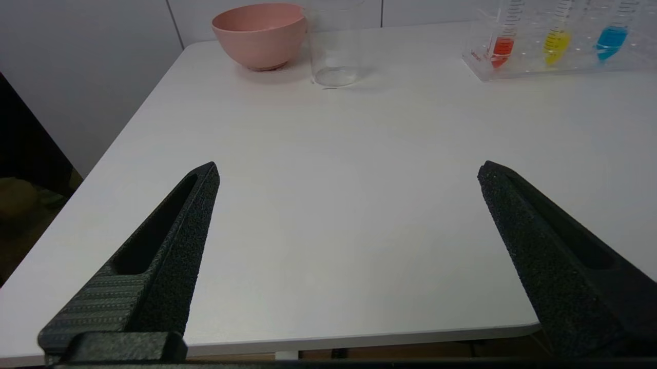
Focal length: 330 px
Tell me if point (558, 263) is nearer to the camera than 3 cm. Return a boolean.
False
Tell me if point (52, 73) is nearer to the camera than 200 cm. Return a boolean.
True
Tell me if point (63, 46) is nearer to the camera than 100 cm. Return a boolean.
True
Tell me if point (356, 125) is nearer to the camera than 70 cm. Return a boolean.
True
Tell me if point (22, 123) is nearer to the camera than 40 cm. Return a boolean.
False
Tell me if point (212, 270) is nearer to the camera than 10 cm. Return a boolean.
False
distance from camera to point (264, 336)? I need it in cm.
About 21.9 cm.
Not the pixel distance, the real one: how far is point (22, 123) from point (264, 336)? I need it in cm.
About 98.7 cm.
